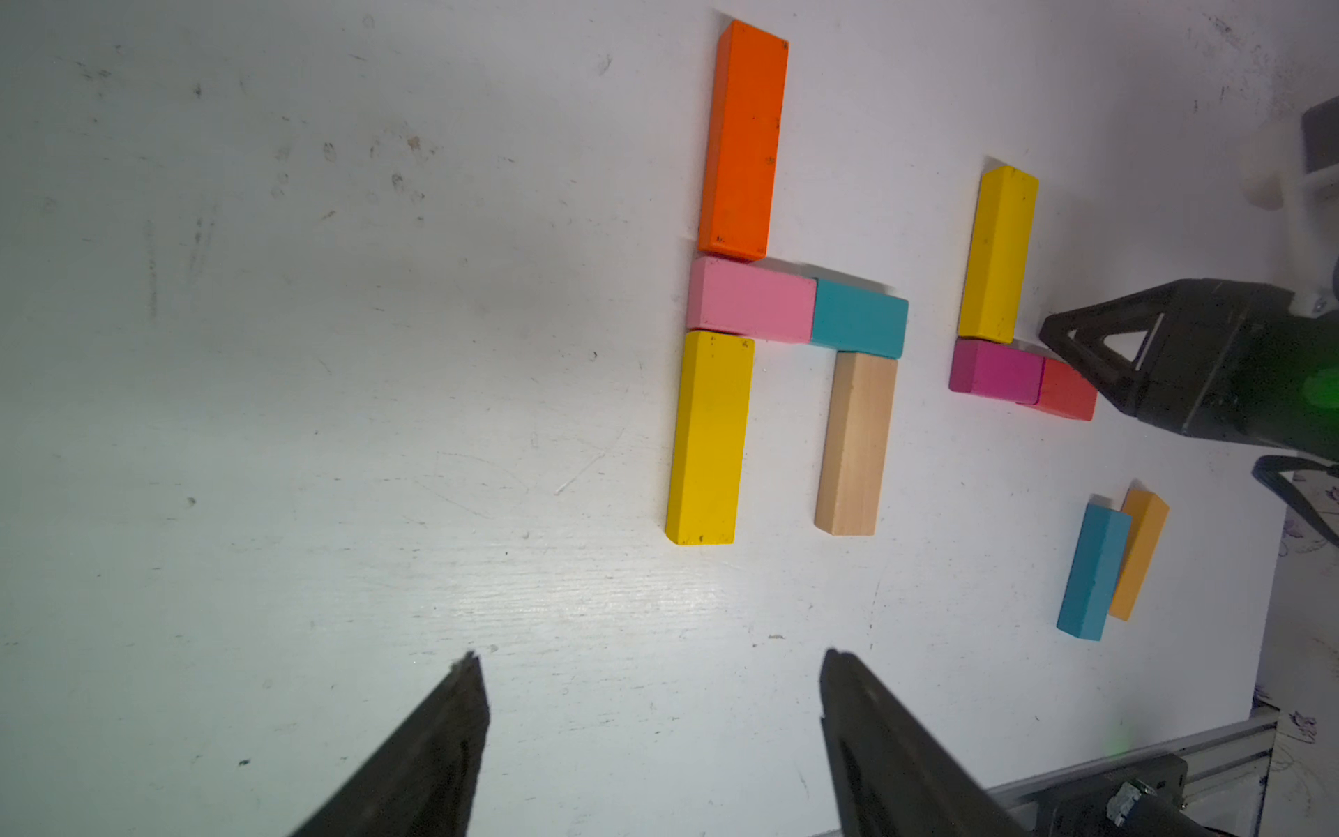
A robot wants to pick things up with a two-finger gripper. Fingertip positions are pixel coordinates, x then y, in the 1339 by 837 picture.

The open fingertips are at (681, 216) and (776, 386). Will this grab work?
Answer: No

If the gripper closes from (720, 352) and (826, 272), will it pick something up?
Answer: No

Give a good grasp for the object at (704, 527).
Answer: [[773, 388], [778, 229]]

